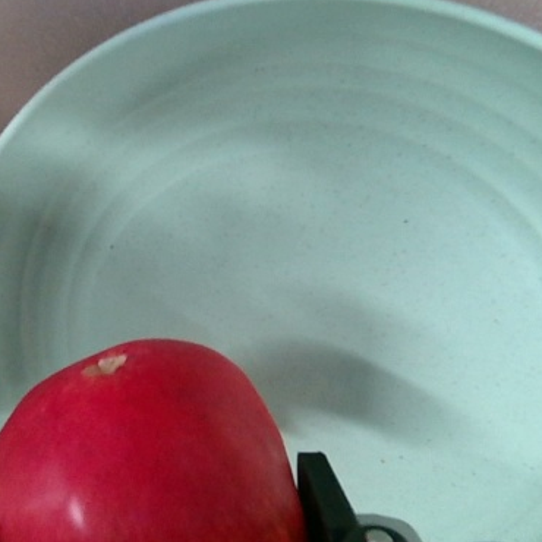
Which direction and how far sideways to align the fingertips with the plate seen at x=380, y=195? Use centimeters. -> 6.2 centimeters right
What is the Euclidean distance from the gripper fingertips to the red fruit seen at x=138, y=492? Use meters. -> 0.064 meters
